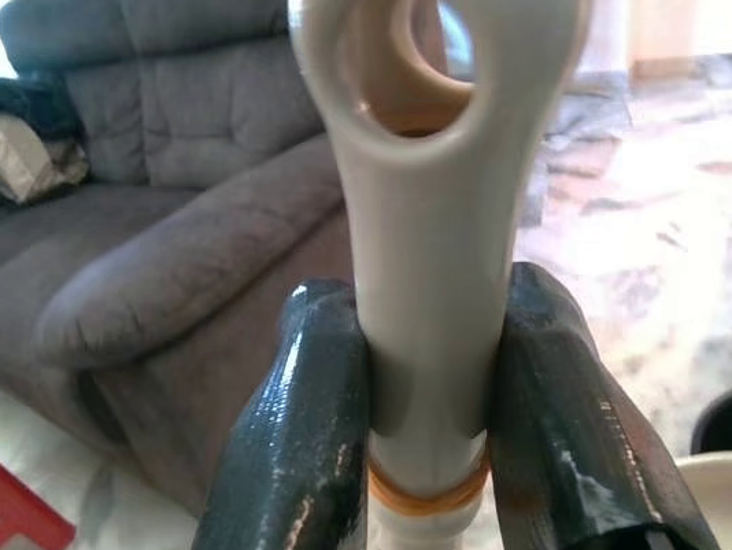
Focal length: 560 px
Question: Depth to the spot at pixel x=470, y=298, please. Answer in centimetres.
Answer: 7.0

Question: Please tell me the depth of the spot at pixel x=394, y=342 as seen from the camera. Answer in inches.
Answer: 3.0

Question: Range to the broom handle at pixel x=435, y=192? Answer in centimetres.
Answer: 6.1

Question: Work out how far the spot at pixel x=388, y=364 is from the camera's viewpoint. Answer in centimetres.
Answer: 7.8

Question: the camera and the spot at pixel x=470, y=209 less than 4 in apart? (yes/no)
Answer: Yes.

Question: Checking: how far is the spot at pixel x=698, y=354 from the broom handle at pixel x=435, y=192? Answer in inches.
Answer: 48.5

